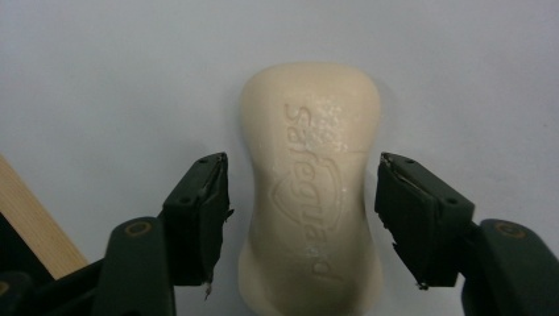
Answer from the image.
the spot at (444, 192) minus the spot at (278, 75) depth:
-3 cm
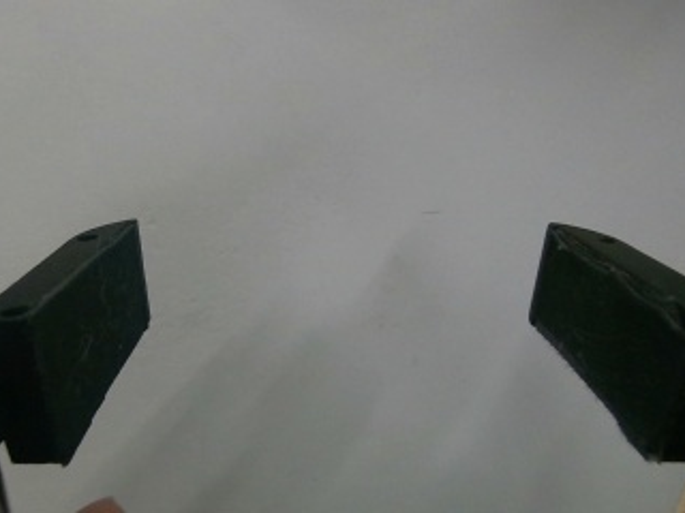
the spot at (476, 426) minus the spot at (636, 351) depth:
6 cm
